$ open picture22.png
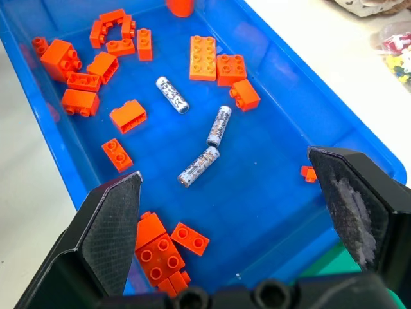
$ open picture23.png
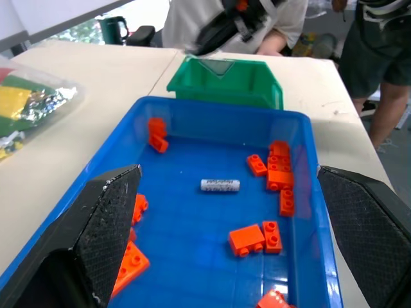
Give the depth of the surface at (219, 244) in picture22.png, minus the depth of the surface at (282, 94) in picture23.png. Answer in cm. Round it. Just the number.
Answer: -25
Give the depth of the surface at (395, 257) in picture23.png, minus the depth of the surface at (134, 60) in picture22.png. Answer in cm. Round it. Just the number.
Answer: -22
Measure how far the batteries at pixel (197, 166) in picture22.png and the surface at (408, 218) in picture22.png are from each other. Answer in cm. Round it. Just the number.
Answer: 18
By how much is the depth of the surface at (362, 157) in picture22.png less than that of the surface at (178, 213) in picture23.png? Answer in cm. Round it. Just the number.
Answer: 21
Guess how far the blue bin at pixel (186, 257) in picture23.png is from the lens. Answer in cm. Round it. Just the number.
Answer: 25
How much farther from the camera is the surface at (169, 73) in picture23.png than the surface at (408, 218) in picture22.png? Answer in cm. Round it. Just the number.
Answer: 54
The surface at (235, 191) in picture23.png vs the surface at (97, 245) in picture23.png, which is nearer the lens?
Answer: surface at (97, 245) in picture23.png
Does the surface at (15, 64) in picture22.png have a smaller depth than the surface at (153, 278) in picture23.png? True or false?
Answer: true
